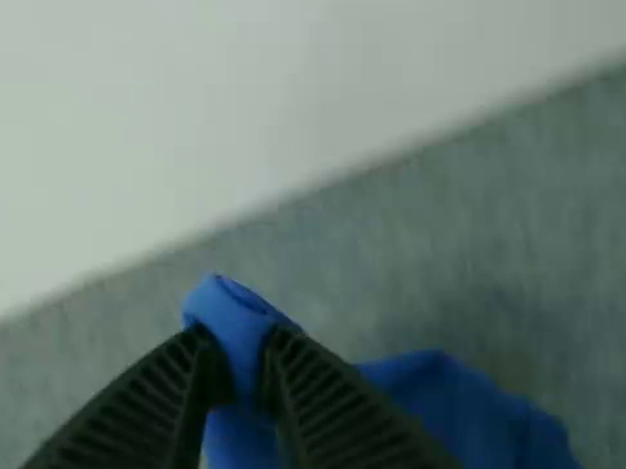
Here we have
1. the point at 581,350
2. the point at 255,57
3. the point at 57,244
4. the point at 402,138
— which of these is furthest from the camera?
the point at 402,138

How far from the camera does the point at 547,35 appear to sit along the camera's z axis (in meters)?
0.521

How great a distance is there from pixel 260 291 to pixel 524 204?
0.221 meters

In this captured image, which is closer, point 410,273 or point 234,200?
point 410,273

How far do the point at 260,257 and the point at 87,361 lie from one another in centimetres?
16.7

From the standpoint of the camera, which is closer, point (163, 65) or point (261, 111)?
point (163, 65)

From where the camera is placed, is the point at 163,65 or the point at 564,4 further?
the point at 564,4

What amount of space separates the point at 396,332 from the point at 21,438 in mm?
298

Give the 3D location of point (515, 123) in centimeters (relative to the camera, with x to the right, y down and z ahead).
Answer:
(18.1, -10.0, 53.6)

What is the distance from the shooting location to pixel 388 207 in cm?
50.6

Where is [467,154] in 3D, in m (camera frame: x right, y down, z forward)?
(0.136, -0.071, 0.526)

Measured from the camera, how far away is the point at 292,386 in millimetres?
107

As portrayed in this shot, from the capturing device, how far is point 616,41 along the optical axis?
1.789 feet

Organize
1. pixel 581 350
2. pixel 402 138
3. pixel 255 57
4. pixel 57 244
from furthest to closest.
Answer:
pixel 402 138 → pixel 57 244 → pixel 255 57 → pixel 581 350

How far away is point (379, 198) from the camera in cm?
51.5

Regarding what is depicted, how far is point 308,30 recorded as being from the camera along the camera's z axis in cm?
43.8

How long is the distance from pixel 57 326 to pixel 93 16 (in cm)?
27.3

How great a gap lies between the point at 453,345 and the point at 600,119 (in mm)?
251

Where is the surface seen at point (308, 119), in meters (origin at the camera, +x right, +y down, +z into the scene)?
(-0.004, -0.097, 0.493)

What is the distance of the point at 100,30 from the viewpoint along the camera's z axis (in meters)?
0.382

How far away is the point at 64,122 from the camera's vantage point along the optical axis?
16.25 inches

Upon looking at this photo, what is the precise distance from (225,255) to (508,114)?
0.288 metres

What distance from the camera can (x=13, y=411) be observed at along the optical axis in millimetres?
459
